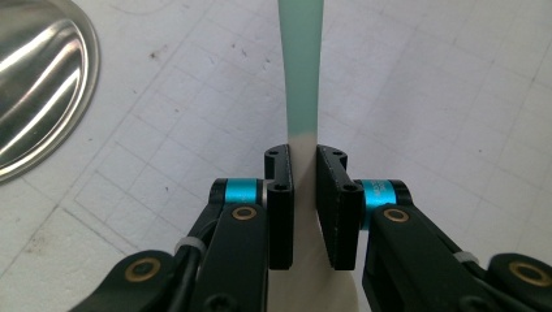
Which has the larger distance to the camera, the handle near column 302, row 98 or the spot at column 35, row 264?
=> spot at column 35, row 264
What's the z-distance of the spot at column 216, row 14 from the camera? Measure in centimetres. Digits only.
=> 18.8
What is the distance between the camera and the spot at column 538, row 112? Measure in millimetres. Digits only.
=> 158
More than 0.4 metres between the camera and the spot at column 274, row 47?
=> no
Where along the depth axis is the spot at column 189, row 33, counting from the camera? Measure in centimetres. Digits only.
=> 18.5
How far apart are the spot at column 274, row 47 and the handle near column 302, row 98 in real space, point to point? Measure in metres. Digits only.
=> 0.099
